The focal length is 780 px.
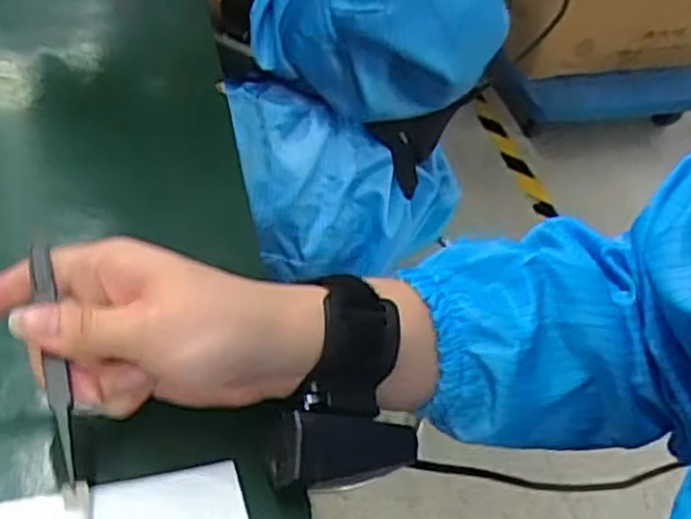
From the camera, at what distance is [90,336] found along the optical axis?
31.0cm

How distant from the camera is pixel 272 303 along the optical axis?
34.6 centimetres

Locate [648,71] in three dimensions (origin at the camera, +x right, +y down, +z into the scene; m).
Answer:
(0.614, -0.381, 1.754)

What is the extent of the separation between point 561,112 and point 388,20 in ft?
3.72

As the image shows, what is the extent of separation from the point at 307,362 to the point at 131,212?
0.42 metres

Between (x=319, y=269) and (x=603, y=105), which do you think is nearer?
(x=319, y=269)

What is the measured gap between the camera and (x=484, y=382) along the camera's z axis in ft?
1.23

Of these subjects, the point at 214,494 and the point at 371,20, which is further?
the point at 371,20

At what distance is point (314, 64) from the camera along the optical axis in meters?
0.74

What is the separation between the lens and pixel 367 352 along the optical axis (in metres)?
0.35

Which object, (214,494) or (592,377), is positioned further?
(592,377)

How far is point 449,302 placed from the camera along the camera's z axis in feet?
1.22

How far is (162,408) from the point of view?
0.36 metres

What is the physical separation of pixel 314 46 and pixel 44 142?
0.26 metres

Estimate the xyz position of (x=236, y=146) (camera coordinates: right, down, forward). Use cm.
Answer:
(-10.6, -10.9, 75.8)

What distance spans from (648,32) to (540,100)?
0.23 meters

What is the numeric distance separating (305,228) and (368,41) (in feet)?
0.65

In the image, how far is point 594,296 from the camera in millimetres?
377

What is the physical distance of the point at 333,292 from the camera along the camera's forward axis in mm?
348

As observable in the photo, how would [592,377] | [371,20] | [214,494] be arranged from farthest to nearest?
1. [371,20]
2. [592,377]
3. [214,494]

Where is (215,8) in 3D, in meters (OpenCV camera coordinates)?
(-0.124, -0.238, 0.752)

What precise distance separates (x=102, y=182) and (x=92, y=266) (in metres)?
0.37

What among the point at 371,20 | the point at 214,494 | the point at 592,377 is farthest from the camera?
the point at 371,20
